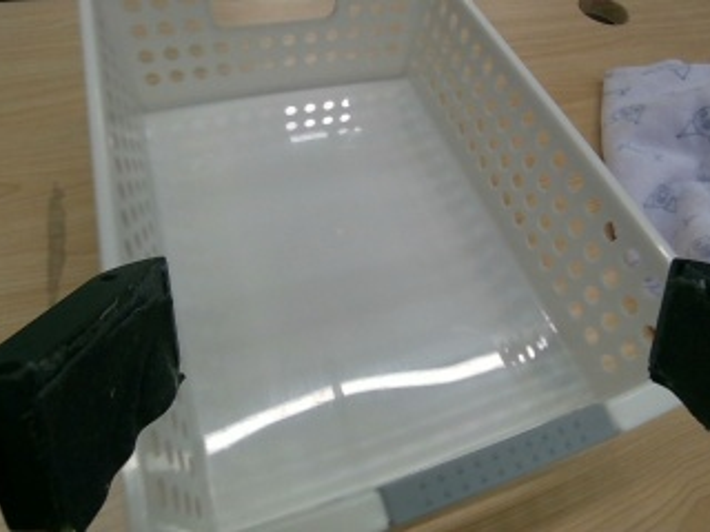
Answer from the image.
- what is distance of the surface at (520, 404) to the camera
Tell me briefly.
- Somewhere near 235 millimeters.
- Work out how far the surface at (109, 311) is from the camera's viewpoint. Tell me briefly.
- It's 69 millimeters away.
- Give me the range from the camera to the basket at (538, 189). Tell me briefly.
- Close to 252 millimeters.
